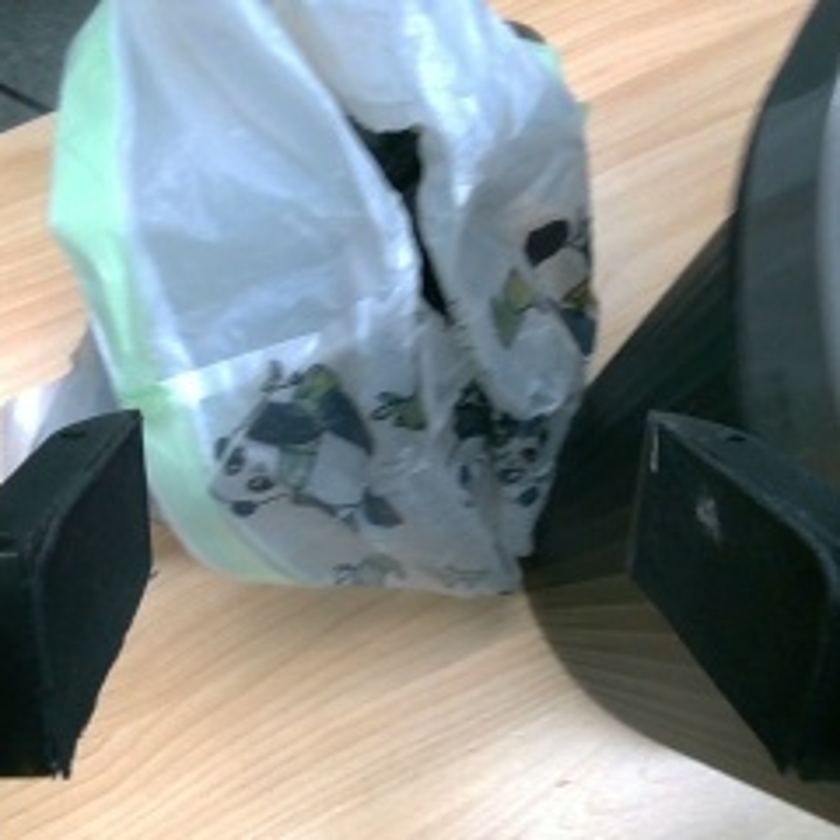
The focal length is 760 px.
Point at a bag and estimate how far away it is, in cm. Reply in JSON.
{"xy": [344, 295], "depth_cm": 23.8}
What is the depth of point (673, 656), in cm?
22.4
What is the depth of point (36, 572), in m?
0.07
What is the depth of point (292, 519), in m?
0.28
